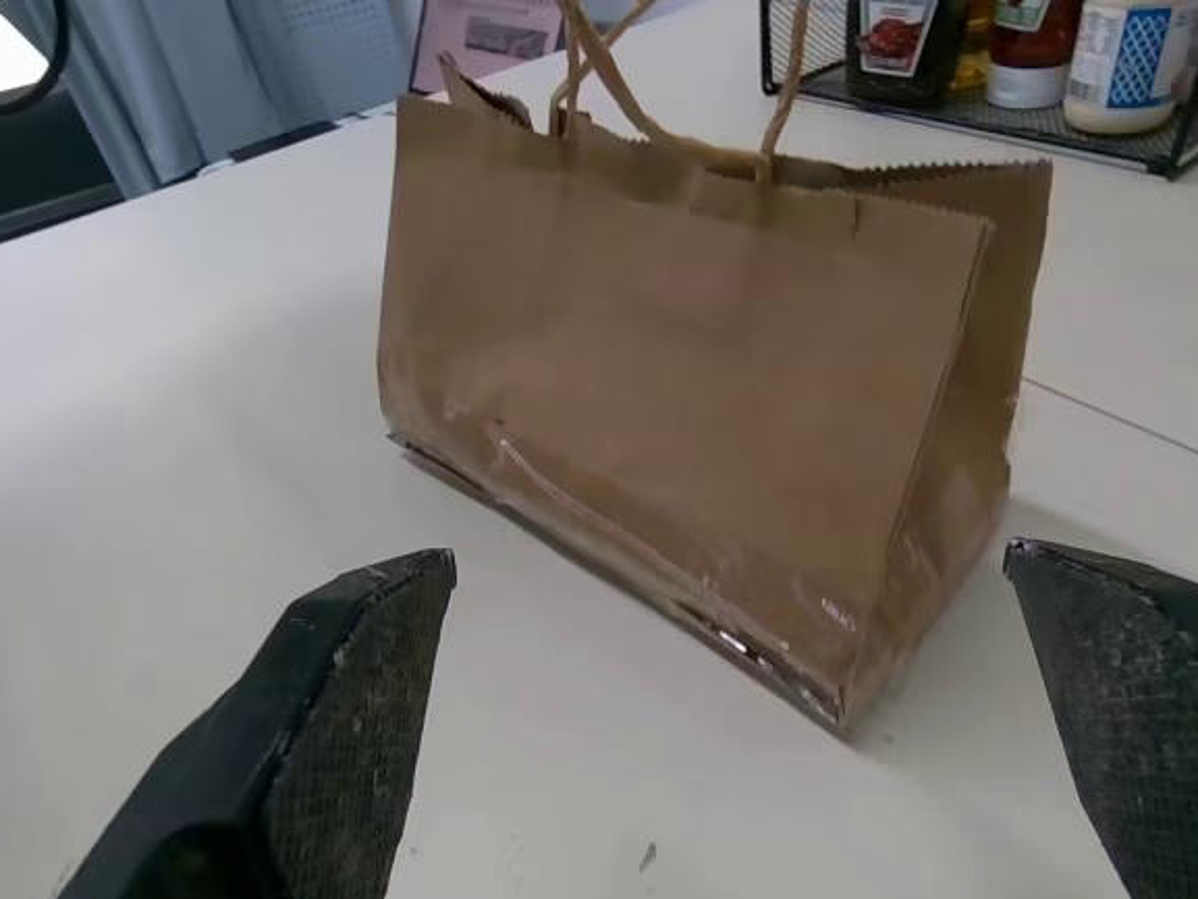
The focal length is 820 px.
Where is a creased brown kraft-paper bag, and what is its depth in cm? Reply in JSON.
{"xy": [723, 368], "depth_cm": 21.3}
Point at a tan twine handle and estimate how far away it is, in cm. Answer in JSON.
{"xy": [713, 156], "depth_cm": 21.1}
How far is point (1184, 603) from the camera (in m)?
0.075
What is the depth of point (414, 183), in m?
0.279
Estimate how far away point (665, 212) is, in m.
0.222
